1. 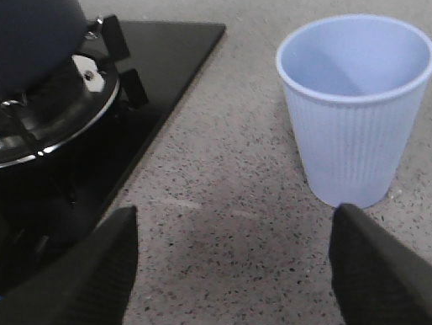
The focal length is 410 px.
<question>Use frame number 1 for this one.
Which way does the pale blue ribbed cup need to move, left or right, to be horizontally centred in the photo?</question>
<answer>left</answer>
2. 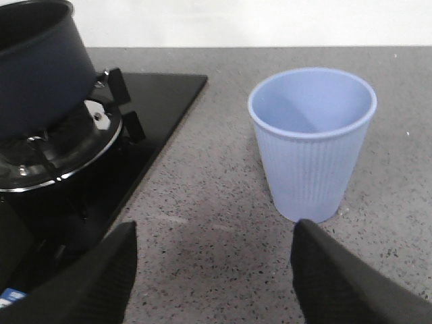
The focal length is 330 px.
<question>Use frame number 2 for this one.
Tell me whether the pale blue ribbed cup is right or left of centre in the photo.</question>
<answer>right</answer>
